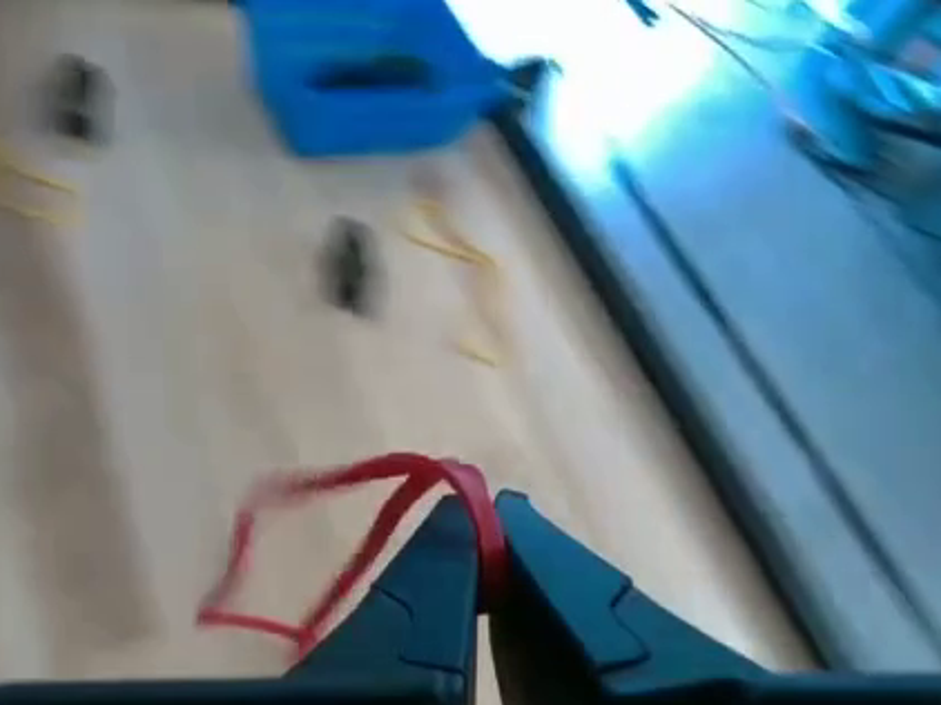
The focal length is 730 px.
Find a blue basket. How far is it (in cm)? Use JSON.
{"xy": [308, 34], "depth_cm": 50.4}
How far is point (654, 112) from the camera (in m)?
2.469
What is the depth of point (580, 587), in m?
0.073
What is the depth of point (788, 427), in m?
1.826
